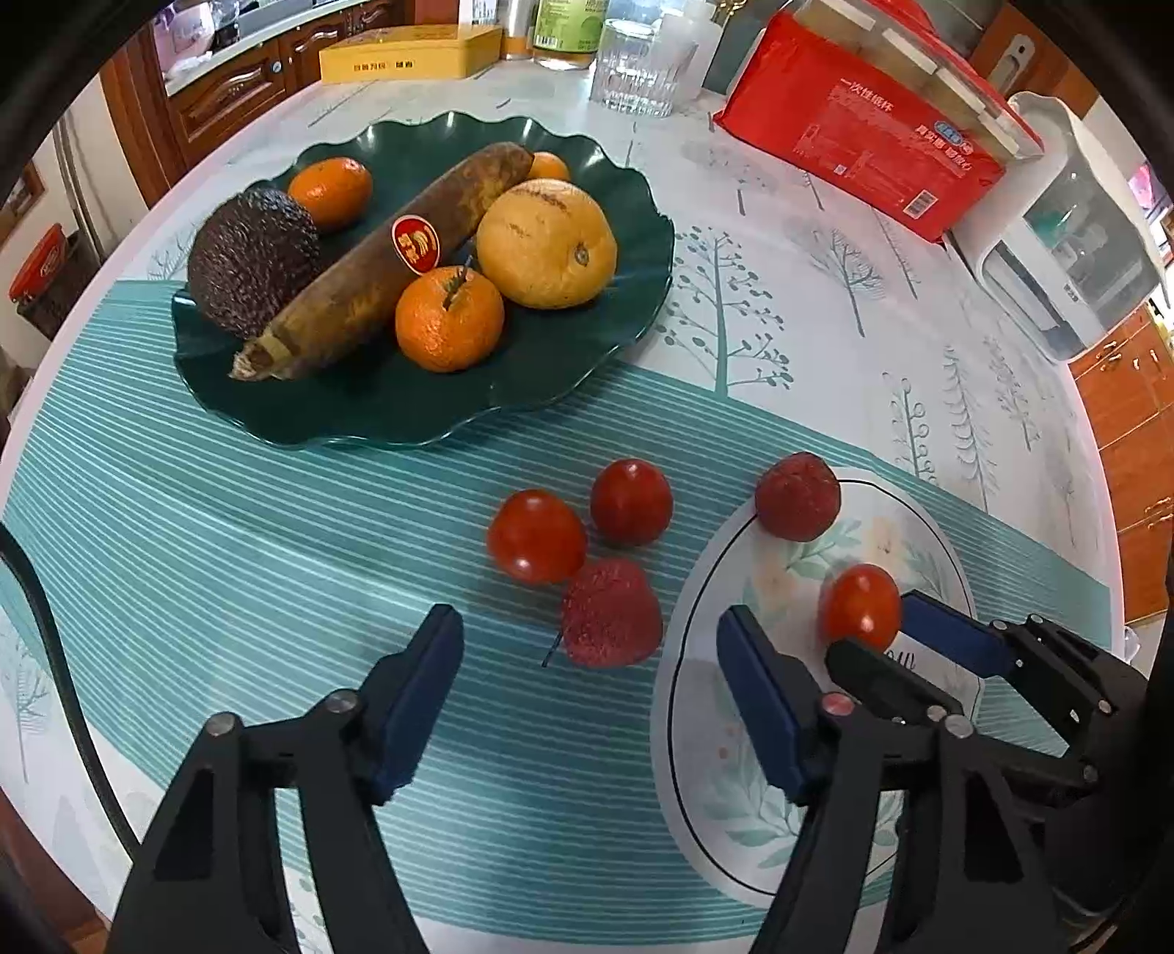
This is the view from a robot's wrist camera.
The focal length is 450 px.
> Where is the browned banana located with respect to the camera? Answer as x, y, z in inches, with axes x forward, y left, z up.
(5.3, 2.8, 3.1)
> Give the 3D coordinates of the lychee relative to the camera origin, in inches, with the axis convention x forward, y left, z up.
(4.7, -0.3, -1.2)
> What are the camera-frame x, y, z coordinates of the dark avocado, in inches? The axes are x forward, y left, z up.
(4.4, 4.7, 3.3)
